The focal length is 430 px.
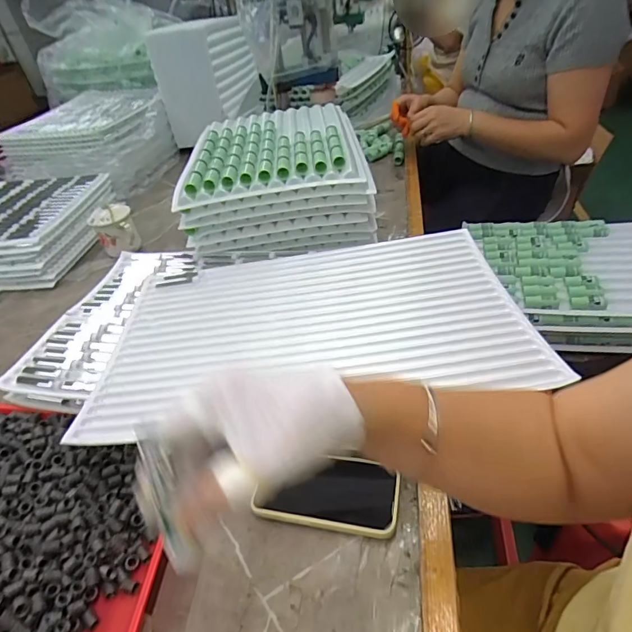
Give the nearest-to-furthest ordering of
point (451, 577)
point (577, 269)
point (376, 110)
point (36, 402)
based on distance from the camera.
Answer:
point (451, 577)
point (36, 402)
point (577, 269)
point (376, 110)

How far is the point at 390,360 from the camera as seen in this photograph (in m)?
0.465

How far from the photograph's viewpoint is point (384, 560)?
15.62 inches

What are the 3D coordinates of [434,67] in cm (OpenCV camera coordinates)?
(59.5, -124.8, 214.2)

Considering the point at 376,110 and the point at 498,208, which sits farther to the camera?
the point at 376,110

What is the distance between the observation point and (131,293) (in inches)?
25.75

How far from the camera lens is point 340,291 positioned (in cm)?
58.7

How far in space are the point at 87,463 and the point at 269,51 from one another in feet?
3.018

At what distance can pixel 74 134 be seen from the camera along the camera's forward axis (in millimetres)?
1076

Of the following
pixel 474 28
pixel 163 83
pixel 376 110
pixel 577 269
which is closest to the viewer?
pixel 577 269

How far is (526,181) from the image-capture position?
42.04 inches

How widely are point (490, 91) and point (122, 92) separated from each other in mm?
1113

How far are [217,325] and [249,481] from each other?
374 millimetres

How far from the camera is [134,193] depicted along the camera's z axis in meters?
1.177

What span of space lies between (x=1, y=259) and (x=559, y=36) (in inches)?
47.04

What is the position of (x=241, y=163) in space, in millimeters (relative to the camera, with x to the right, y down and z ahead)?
(-125, -253, 710)

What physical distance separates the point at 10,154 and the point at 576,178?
6.093 feet

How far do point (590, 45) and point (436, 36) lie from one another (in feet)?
4.301

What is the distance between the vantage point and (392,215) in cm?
91.3

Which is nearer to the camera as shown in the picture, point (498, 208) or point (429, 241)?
point (429, 241)

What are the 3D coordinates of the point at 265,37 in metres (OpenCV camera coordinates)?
(-0.118, -0.646, 0.990)

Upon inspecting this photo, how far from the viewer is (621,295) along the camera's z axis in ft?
2.566
